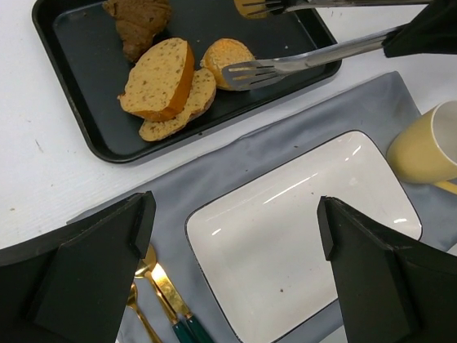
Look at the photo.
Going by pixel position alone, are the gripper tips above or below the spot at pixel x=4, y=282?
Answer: above
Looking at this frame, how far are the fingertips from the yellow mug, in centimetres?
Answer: approximately 34.1 centimetres
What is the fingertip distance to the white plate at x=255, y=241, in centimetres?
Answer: approximately 21.5 centimetres
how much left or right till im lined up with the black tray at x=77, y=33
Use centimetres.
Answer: 20.8 centimetres left
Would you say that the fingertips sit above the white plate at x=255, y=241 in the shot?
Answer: yes
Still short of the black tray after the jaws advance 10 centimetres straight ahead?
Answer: yes
